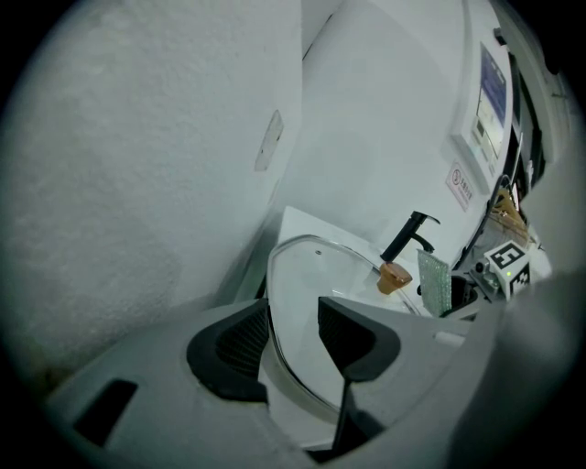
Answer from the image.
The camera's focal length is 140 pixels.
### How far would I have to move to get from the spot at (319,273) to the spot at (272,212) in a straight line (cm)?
~25.8cm

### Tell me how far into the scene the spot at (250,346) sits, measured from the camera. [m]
~0.076m

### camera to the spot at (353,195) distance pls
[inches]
~15.7in

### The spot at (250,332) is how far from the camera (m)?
~0.078m

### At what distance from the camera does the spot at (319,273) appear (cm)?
~21.8cm

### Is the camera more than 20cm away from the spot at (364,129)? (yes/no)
yes

